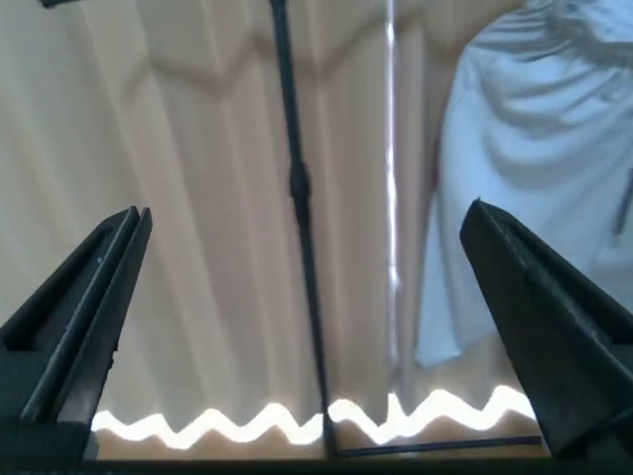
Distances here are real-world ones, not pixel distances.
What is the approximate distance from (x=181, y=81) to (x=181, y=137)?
0.327 feet

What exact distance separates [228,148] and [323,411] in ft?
1.980

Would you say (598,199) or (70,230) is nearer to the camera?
(598,199)

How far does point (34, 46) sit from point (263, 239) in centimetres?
55.1

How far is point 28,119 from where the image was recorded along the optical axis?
29.56 inches

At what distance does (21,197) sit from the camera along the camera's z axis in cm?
86.3

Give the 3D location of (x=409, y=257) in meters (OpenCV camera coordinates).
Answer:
(0.197, 0.044, 0.964)

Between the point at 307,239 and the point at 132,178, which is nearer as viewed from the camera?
the point at 307,239

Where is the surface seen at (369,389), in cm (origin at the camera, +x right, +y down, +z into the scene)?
(14.4, 42.5, 122.6)

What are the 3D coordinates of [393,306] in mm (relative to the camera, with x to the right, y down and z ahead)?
(177, 163, 1045)

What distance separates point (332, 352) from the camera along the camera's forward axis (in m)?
1.185

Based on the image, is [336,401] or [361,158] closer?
[361,158]

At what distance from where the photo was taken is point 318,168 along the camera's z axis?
889 mm

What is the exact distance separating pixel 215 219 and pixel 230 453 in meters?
0.754

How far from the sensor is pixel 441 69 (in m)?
0.775

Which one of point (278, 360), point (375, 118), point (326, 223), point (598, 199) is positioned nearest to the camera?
point (598, 199)

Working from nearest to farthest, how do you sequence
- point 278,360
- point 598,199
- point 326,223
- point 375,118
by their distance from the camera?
point 598,199 → point 375,118 → point 326,223 → point 278,360

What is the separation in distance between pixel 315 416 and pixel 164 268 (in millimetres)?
642

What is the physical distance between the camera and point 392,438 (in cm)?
122.3

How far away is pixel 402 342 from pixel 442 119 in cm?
56.0

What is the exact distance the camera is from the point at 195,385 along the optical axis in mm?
1246

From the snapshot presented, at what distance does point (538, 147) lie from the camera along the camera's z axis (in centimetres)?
70.2

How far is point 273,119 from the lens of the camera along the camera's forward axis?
779mm
